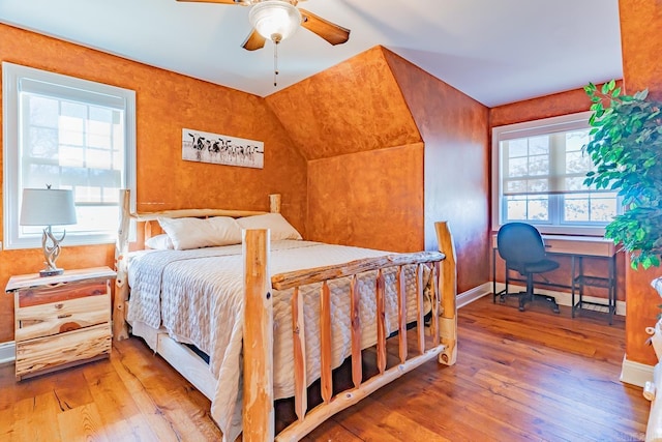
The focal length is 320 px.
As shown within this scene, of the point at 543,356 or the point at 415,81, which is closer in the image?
the point at 543,356

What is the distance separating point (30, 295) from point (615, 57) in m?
4.97

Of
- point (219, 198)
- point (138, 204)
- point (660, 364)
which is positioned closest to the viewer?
point (660, 364)

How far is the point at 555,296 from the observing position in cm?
384

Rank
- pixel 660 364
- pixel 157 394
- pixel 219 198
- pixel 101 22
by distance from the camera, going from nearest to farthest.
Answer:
pixel 660 364
pixel 157 394
pixel 101 22
pixel 219 198

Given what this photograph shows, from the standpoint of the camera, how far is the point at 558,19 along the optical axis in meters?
2.32

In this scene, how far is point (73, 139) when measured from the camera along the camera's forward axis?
2658mm

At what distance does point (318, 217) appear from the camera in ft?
14.0

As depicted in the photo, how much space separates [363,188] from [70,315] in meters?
2.82

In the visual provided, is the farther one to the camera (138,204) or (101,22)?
(138,204)

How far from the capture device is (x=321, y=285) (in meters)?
1.62

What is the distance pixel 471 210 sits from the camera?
3957mm

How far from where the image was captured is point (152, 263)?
2.36 metres

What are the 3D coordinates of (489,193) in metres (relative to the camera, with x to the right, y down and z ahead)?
(2.13, -0.38, 4.33)

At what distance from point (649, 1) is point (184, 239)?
3388 millimetres

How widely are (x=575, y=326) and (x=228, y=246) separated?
3356mm

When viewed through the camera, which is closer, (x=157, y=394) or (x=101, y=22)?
(x=157, y=394)

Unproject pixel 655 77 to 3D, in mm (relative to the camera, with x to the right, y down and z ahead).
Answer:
(1829, -811, 1819)

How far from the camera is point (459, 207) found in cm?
374

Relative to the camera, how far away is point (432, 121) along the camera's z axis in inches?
131

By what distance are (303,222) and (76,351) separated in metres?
2.71

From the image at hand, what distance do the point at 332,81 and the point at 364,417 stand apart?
9.44ft

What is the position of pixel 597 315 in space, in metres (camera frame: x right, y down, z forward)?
(2.76, 0.98, 3.35)
